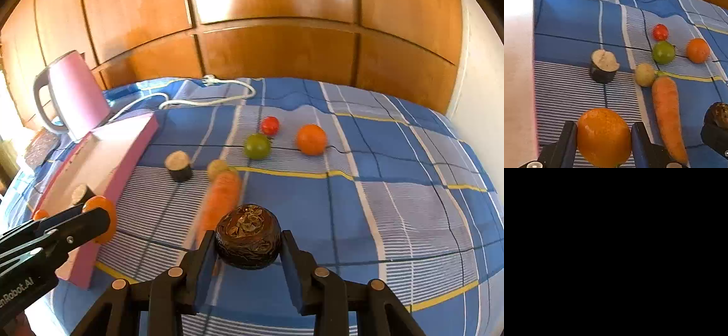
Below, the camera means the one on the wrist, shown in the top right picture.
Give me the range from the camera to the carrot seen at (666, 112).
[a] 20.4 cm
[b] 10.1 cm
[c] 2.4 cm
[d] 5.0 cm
a
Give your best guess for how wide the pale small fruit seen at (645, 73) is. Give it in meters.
0.026 m
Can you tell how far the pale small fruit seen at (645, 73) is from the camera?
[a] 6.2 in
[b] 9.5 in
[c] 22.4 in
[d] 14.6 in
b
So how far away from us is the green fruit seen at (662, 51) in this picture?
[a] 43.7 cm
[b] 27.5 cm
b
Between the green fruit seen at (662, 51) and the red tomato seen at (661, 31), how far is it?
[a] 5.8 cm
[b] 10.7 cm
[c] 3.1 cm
a
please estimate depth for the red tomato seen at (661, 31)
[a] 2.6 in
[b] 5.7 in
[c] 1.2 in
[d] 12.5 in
d
